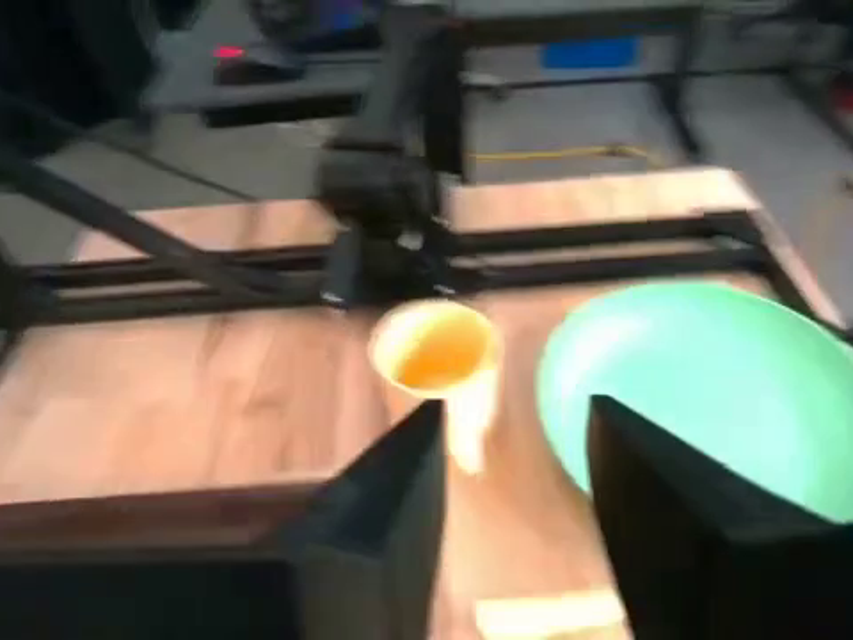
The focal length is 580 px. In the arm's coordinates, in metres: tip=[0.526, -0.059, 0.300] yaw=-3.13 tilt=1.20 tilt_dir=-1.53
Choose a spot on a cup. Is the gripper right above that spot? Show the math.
Cup: pixel (439, 356)
Going straight down, the gripper lands: below the image
Offset right in the image ≈ -0.042 m
Offset up in the image ≈ 0.243 m
Image right, in the arm's axes = (cos(yaw), sin(yaw)) = (cos(-3.13), sin(-3.13)) = (-1.000, -0.012)
Image up, in the arm's axes = (-sin(yaw), cos(yaw)) = (0.012, -1.000)
Move = offset right * image right + offset up * image up = -0.042 * (-1.000, -0.012) + 0.243 * (0.012, -1.000) = (0.045, -0.242) m
New position = tip + move = (0.526, -0.059) + (0.045, -0.242) = (0.571, -0.301) m
Distance to move = sqrt(0.045^2 + (-0.242)^2) = 0.246 m
Lined up (within 0.02 m)? 0.246 >= 0.02, so no
